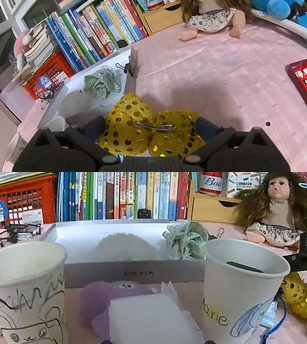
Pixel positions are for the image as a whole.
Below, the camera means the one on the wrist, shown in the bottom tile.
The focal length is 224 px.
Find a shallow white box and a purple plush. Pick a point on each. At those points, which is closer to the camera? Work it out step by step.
Shallow white box: at (132, 273), depth ≈ 28.0 cm
Purple plush: at (98, 306), depth ≈ 20.7 cm
Comparison: 20.7 < 28.0
Closer to the camera: purple plush
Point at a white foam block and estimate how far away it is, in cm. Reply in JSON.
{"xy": [153, 329], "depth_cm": 13.5}
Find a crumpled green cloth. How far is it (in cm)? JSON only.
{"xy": [185, 242], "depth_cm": 32.4}
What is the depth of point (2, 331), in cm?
13.6
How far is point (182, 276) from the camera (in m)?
0.30
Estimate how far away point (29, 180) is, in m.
0.43
